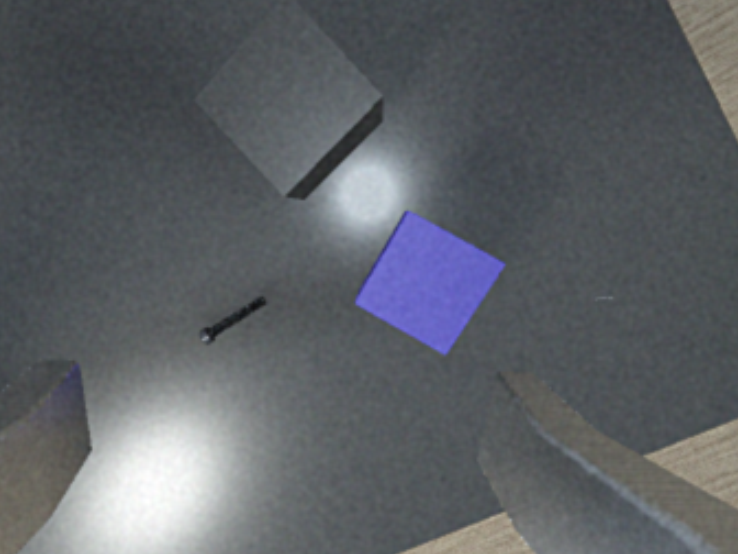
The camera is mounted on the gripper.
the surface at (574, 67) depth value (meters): 0.25
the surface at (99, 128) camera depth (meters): 0.26
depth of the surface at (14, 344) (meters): 0.28
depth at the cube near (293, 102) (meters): 0.20
